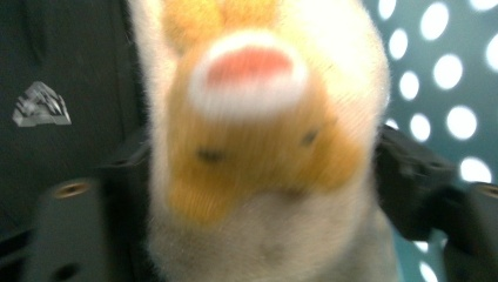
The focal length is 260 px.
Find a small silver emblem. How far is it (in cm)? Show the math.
Location: (41, 105)
Edges: (40, 81), (41, 123)
Span in pixels = √((41 - 40)² + (123 - 81)²) = 42 px
Real span ≈ 1.4 cm
Distance from the camera = focal length × real span / span in pixels = 260 × 1.4 / 42 = 8.7 cm
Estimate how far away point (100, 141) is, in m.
0.085
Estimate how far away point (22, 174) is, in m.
0.079
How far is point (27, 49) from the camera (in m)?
0.085
